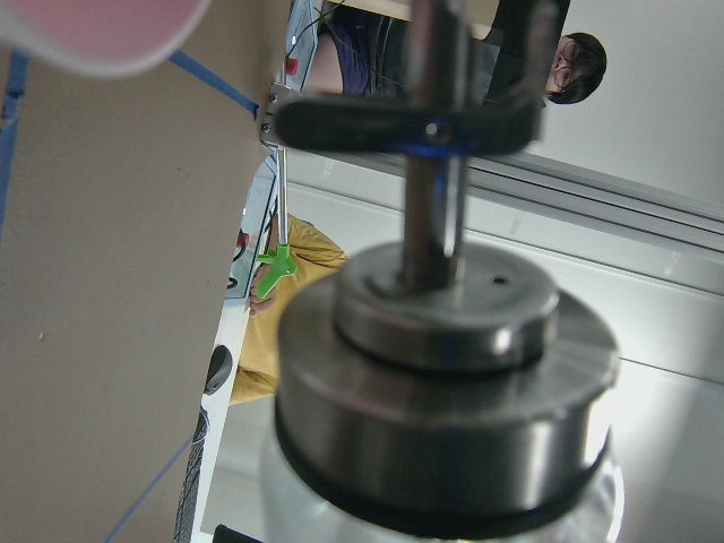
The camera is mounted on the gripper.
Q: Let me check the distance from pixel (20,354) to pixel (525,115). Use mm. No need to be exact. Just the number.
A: 259
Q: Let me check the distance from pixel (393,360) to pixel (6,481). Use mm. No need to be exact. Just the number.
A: 259
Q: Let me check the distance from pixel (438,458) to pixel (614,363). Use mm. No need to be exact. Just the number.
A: 69
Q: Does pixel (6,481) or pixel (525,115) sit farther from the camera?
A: pixel (6,481)
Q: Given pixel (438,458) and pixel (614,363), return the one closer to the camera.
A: pixel (438,458)
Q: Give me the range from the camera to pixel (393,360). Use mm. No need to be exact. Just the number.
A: 135
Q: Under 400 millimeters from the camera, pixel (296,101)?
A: Yes.
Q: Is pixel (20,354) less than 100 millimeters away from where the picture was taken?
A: No.
